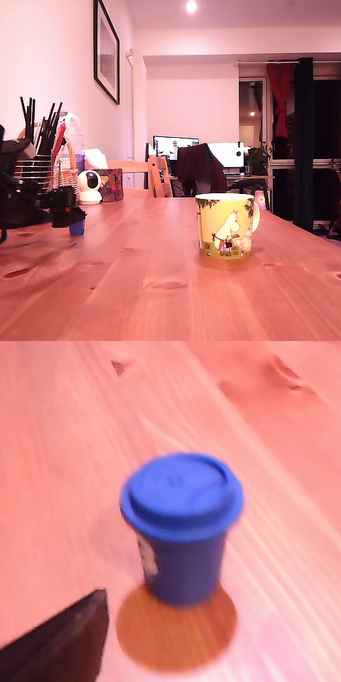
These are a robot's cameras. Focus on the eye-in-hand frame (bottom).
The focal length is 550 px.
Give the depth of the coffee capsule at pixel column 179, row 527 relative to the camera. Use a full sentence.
The camera sees the coffee capsule at pixel column 179, row 527 at a depth of 15.2 centimetres.

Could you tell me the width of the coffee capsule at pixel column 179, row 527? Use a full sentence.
To fit around the coffee capsule at pixel column 179, row 527, the fingers should spread 3.3 centimetres.

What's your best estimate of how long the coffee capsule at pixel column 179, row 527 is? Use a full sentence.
Based on the photo, the length of the coffee capsule at pixel column 179, row 527 is estimated at 4.7 centimetres.

